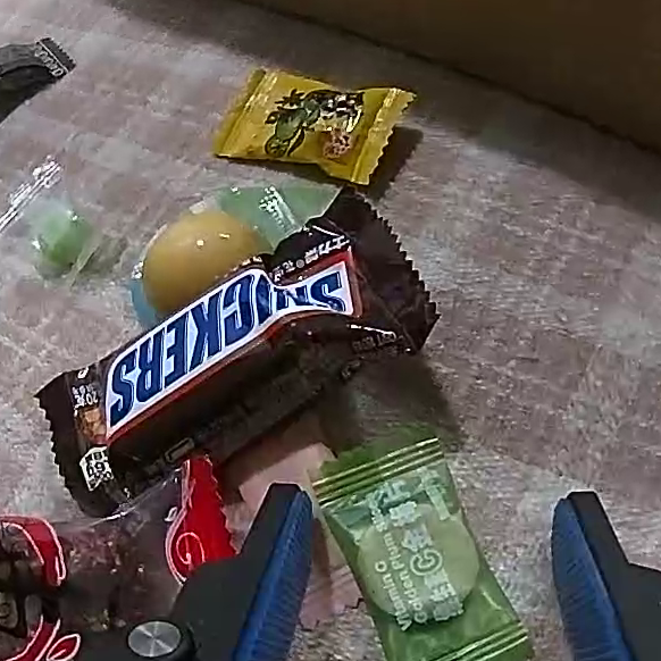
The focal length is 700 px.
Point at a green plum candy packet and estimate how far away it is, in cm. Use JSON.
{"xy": [450, 629], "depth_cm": 11.5}
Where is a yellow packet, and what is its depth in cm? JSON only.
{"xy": [285, 116], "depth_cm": 17.1}
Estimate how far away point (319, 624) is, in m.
0.119
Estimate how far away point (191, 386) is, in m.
0.119
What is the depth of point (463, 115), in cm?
17.8
